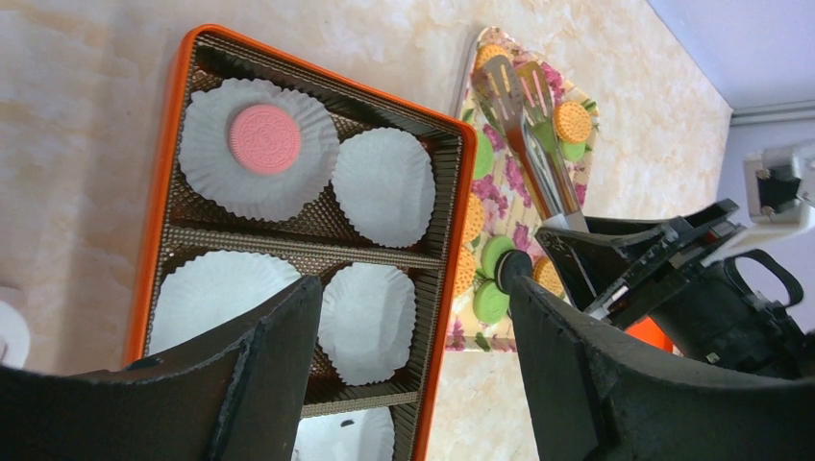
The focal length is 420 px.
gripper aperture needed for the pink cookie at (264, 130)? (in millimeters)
around 43 millimeters
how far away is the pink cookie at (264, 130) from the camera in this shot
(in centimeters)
around 26.2 centimeters
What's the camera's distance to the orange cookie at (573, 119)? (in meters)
around 0.452 meters
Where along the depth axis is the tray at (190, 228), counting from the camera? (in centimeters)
around 21.6 centimeters
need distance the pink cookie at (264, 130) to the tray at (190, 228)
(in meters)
around 0.080 meters
